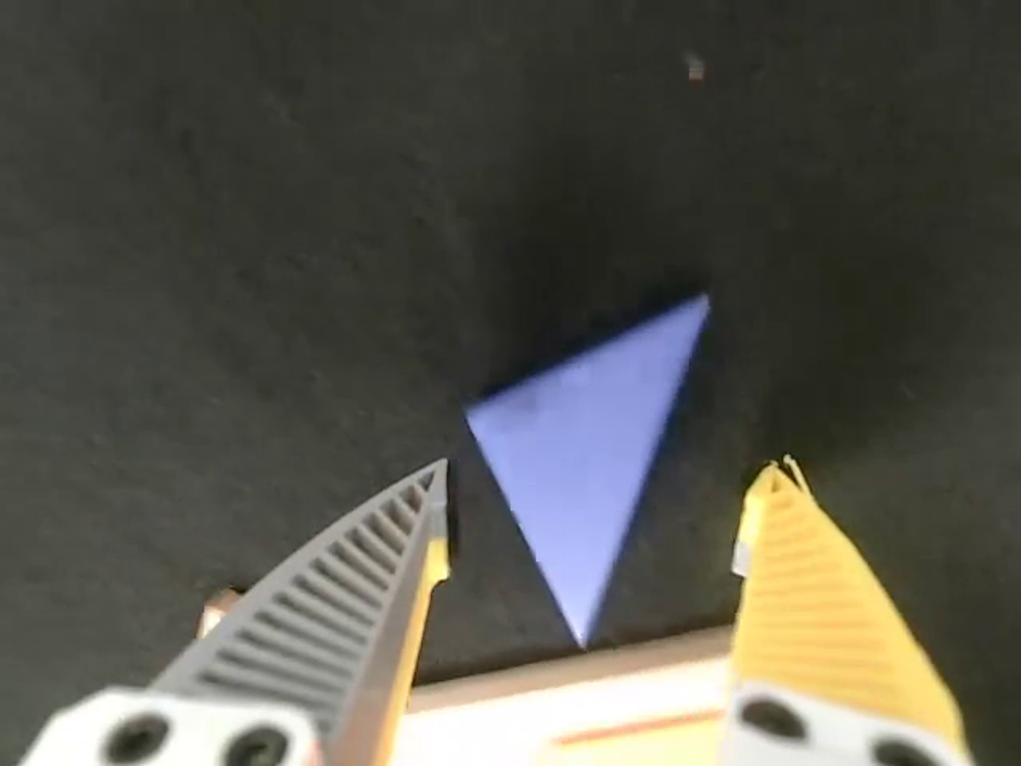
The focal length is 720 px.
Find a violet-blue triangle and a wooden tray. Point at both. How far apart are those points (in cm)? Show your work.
Violet-blue triangle: pixel (583, 438), depth ≈ 13.2 cm
Wooden tray: pixel (622, 687), depth ≈ 14.2 cm
Gap across the image ≈ 5.0 cm
Depth gap = 14.2 − 13.2 = 1.0 cm
Total distance = √(gap across the image² + depth gap²) = √(5.0² + 1.0²) = 5.1 cm
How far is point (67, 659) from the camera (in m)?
0.179
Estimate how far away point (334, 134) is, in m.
0.122
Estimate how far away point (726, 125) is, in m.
0.110
